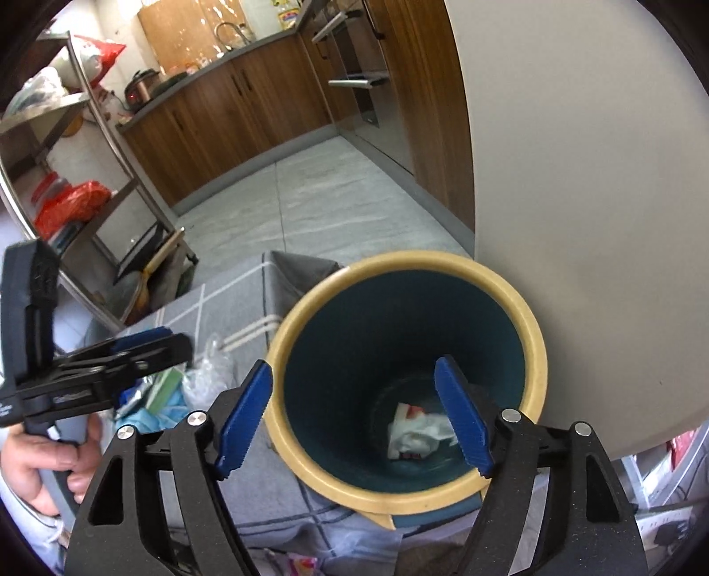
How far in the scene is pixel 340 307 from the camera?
315 millimetres

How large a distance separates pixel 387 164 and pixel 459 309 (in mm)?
776

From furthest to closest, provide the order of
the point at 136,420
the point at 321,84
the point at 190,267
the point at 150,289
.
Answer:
the point at 321,84 > the point at 190,267 > the point at 150,289 > the point at 136,420

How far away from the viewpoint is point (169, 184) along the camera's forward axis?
1.354m

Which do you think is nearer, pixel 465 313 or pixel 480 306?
pixel 480 306

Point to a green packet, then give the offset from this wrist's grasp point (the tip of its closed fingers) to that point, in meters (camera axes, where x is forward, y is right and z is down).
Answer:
[162, 390], offset (0.109, -0.219, 0.073)

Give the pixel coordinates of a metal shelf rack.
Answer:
(53, 110)

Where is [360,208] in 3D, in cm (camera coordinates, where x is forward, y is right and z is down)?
(87.2, 1.6, -28.2)

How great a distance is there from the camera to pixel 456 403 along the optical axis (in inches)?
3.55

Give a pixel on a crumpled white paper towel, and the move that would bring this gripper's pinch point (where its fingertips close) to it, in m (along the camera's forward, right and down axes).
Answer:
(421, 436), offset (0.227, 0.097, 0.174)

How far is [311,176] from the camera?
1179 mm

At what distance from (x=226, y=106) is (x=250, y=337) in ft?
4.968

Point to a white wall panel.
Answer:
(597, 221)

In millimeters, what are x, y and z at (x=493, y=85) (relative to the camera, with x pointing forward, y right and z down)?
(141, 105, -157)

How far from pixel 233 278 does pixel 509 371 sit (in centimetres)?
42.0

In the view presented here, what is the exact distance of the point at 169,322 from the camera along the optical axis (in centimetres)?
41.7

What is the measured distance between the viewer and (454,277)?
0.272 meters

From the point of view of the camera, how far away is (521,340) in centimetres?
20.5

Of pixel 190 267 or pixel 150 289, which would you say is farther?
pixel 190 267

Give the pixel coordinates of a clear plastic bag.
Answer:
(208, 372)

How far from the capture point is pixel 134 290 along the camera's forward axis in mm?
585

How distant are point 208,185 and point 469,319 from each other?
1732 mm
